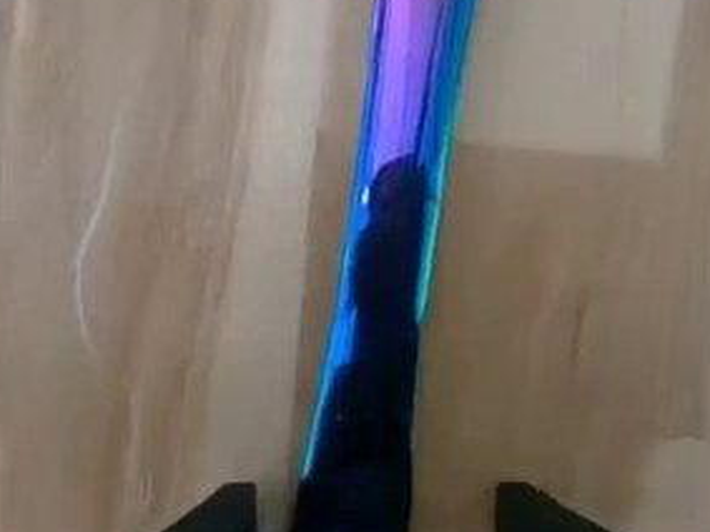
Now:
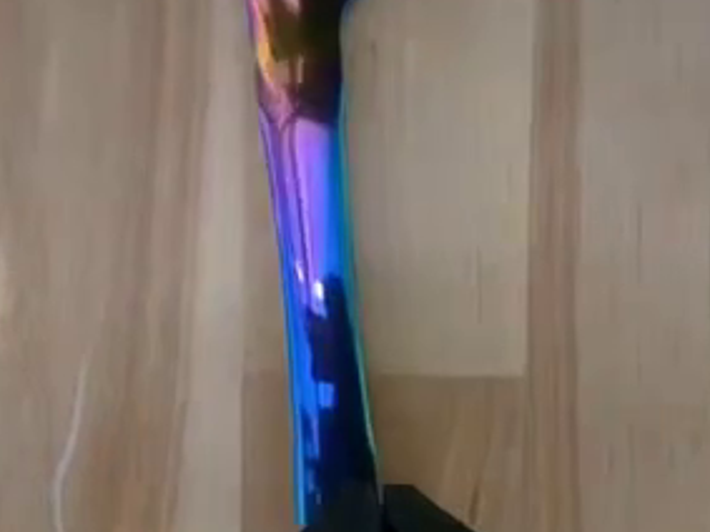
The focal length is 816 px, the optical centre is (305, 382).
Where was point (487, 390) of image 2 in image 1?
[614, 174]
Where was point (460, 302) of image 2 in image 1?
[592, 62]
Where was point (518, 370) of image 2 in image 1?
[653, 152]
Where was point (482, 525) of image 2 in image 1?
[588, 337]
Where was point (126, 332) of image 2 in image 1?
[176, 71]
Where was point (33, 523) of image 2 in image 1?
[48, 302]
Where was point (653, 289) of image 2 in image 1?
out of view
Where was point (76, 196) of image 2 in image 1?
out of view
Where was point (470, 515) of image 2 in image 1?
[576, 326]
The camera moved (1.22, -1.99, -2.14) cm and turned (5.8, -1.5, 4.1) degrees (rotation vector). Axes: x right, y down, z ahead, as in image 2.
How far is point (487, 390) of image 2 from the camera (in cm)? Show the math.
Same point in image 1: (614, 174)
Lens distortion: small
With the camera's turn undone = (614, 174) rotated by (-5.8, 1.5, -4.1) degrees = (619, 236)
Shift in y = 236 - 390 = -154 px
Pixels from centre = 236 - 382 = -146 px
Depth = (focal length * move down - pixels from centre * move ahead) / shift = (816 * (-1.99) - (-146) * (-2.14)) / (-154) = (-1623.84 - 312.44) / (-154) = -1936.28 / (-154) = 12.6 cm
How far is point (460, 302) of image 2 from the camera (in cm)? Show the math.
Same point in image 1: (592, 62)
Lens distortion: small
With the camera's turn undone = (592, 62) rotated by (-5.8, 1.5, -4.1) degrees = (586, 132)
Shift in y = 132 - 302 = -170 px
Pixels from centre = 132 - 382 = -250 px
Depth = (focal length * move down - pixels from centre * move ahead) / shift = (816 * (-1.99) - (-250) * (-2.14)) / (-170) = (-1623.84 - 535) / (-170) = -2158.84 / (-170) = 12.7 cm
